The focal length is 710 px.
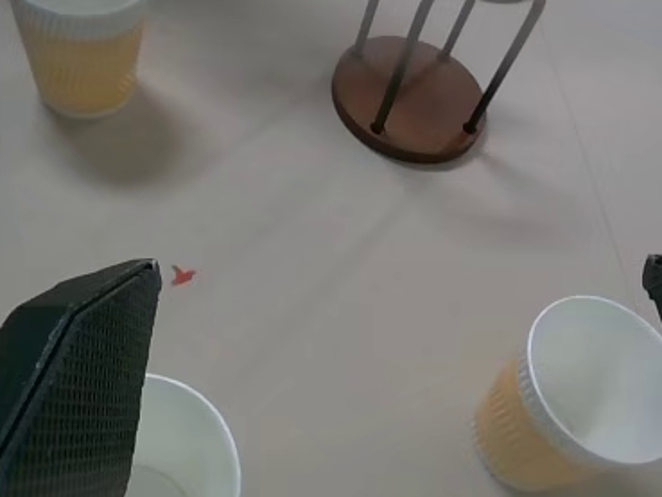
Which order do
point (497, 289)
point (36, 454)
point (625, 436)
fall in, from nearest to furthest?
point (36, 454)
point (625, 436)
point (497, 289)

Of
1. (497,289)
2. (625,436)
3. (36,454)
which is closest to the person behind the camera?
(36,454)

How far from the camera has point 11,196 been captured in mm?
353

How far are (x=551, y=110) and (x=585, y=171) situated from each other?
0.053 metres

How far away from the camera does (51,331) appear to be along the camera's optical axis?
7.6 centimetres

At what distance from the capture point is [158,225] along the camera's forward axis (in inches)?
14.38

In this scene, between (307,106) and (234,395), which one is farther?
(307,106)

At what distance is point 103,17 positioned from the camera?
0.331 m

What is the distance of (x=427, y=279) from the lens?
0.391 meters

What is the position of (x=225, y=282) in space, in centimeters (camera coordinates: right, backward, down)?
(-5.3, -35.8, 1.7)

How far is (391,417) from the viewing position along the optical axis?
34.4 centimetres

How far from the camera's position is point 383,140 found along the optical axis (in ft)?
1.388

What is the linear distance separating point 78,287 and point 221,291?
0.885 ft

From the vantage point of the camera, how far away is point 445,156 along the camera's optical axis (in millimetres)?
434

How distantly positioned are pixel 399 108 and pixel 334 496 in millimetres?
236

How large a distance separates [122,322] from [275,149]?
0.327 metres

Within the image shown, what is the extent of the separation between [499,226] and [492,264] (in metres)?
0.028

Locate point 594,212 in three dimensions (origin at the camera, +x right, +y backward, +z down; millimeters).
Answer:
(168, -447, -23)

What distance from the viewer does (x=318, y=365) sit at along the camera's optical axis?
13.72 inches

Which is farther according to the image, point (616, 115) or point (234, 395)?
point (616, 115)

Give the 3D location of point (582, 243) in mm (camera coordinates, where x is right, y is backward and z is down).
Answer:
(154, -431, -3)

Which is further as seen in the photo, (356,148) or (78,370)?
(356,148)

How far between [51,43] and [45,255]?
104mm
